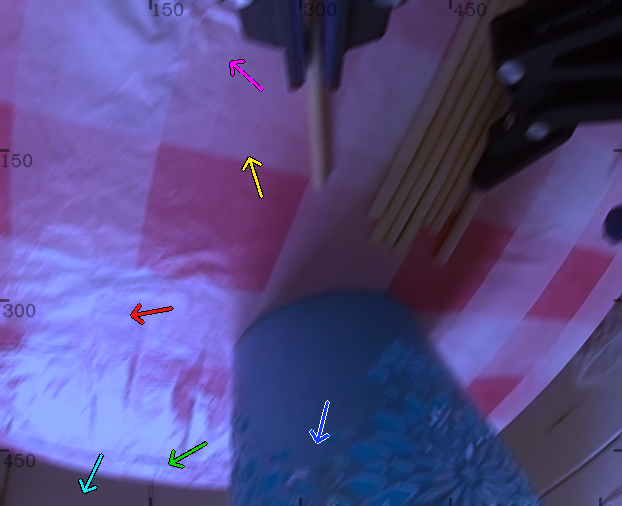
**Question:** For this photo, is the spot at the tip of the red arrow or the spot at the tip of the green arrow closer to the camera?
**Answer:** the spot at the tip of the red arrow

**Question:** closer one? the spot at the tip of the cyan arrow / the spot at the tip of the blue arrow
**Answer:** the spot at the tip of the blue arrow

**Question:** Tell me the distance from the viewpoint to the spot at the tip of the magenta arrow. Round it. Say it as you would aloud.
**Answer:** five inches

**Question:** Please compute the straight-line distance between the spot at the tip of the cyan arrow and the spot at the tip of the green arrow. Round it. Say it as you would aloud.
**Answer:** thirty-two inches

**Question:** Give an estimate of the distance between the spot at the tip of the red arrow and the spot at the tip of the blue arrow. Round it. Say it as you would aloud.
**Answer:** four inches

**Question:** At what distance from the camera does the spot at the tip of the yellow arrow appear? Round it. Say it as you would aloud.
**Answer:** five inches

